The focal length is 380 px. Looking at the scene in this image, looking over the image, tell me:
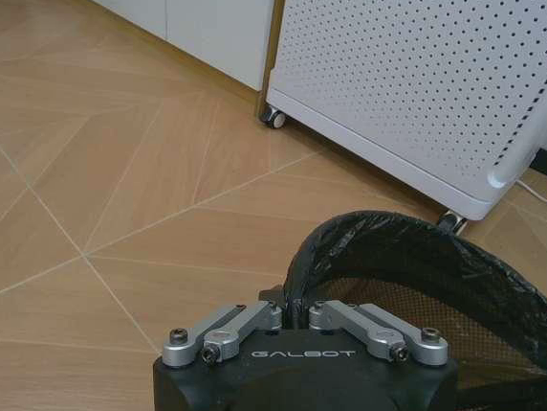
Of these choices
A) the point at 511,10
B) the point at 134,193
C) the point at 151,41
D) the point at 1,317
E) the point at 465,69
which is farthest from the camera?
the point at 151,41

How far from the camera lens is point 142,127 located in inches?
33.77

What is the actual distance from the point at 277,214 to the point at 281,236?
59 millimetres

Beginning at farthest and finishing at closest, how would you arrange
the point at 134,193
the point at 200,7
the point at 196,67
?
the point at 196,67
the point at 200,7
the point at 134,193

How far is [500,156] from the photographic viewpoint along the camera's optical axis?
2.024ft

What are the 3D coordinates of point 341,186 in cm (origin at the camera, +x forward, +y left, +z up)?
(80.7, -14.5, 4.0)

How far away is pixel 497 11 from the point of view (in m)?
0.546

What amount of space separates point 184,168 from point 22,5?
46.07 inches

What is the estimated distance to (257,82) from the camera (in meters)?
0.921

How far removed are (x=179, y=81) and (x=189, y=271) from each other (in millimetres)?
708

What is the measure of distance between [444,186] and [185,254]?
0.479m

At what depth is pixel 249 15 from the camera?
0.861m

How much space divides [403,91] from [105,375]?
0.641 metres

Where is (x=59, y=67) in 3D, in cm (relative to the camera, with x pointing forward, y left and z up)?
(103.6, 59.0, 38.0)

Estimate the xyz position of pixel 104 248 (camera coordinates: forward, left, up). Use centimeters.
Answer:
(57.0, 25.7, -6.6)

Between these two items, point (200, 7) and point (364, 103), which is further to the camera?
point (200, 7)

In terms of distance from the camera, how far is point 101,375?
425 millimetres

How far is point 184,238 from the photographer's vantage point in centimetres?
61.4

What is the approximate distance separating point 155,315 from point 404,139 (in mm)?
536

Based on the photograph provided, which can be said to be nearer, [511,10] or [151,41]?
[511,10]

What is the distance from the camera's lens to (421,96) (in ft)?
2.187

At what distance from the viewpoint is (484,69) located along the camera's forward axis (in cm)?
58.4

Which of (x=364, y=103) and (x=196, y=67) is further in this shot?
(x=196, y=67)
